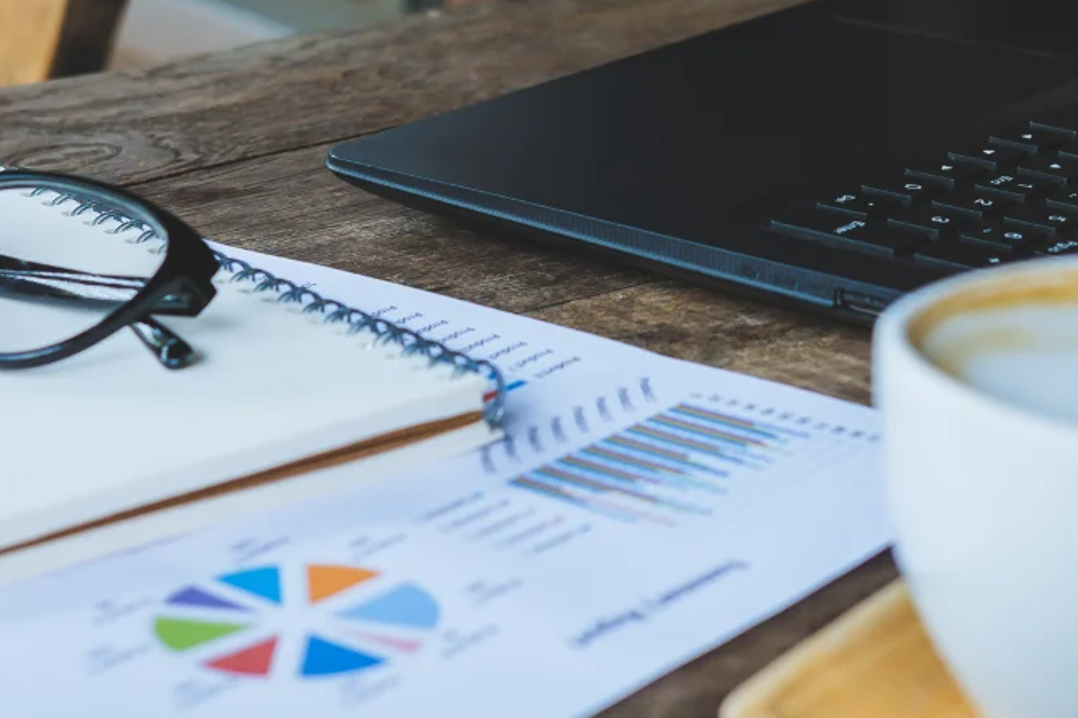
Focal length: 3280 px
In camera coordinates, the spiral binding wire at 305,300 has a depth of 78.8 cm.
